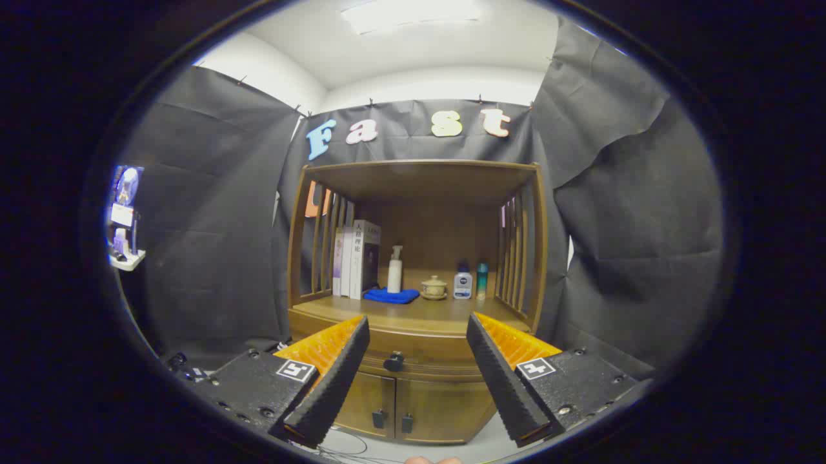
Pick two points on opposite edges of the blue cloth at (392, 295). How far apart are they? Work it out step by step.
True size ≈ 15.6 cm
Endpoints: (365, 294), (416, 297)
Size in pixels = √((416 − 365)² + (297 − 294)²) = 51 px
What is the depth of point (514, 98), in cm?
110.3
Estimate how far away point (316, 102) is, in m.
1.37
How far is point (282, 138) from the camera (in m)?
1.06
